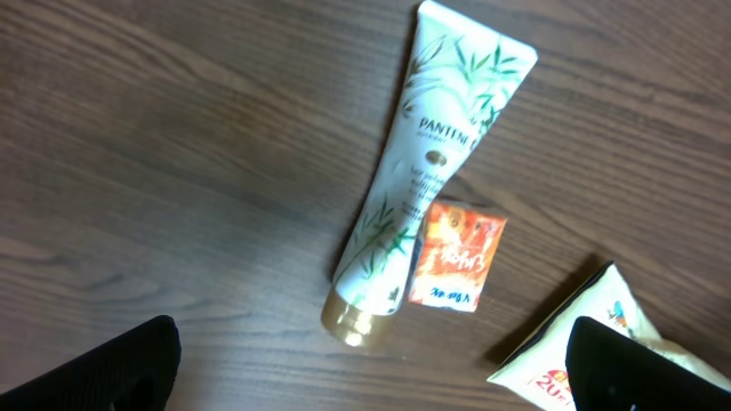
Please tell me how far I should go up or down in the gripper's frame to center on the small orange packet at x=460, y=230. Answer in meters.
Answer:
Shift 0.050 meters down.
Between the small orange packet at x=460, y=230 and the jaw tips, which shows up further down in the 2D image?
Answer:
In the 2D image, the jaw tips appear further down.
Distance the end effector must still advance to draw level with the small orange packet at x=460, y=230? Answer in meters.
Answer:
Estimated 0.143 meters.
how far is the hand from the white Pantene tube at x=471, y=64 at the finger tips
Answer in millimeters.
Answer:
It measures 176 millimeters.
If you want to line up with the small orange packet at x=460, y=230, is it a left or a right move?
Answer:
Right, no doubt.
